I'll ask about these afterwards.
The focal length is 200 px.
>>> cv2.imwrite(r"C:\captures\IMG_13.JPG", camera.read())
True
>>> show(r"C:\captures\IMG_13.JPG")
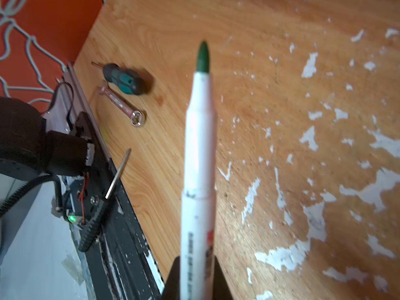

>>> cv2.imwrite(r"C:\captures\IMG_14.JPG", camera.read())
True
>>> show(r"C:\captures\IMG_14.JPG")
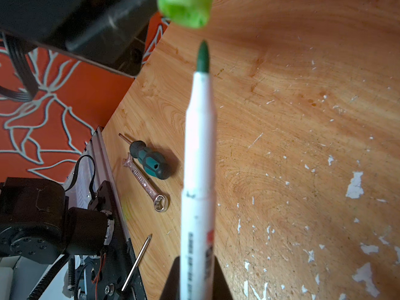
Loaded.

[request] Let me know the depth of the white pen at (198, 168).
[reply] 5.5 cm
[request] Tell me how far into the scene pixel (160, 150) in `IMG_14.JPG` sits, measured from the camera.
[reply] 32.8 cm
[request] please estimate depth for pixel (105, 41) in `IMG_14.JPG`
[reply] 7.4 cm
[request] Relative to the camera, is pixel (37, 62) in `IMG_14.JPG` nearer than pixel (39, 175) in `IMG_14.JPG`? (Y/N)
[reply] Y
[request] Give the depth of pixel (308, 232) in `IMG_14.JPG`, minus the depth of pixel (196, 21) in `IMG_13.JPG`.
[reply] -9.7 cm
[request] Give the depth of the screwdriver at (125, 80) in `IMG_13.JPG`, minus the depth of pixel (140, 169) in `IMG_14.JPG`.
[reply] -7.3 cm
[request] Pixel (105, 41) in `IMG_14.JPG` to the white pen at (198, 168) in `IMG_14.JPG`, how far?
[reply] 5.7 cm
